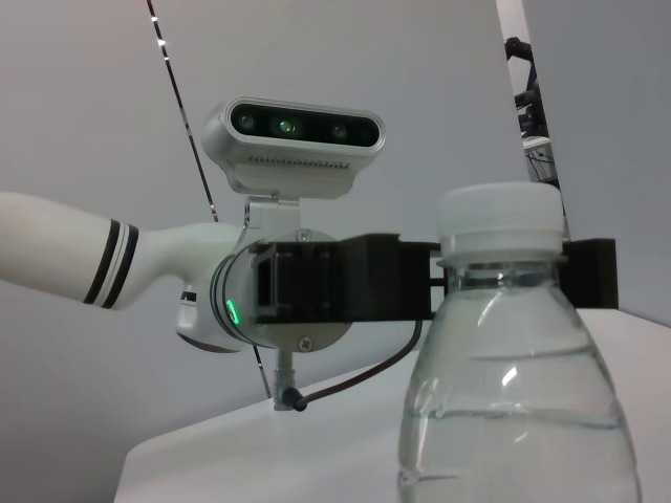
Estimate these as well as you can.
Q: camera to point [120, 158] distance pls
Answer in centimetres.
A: 70.2 centimeters
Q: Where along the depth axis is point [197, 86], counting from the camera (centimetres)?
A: 70.6 centimeters
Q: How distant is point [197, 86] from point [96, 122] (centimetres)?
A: 11.4 centimeters
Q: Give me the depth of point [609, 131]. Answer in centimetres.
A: 68.4 centimeters
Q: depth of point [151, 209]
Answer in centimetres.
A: 71.8 centimeters
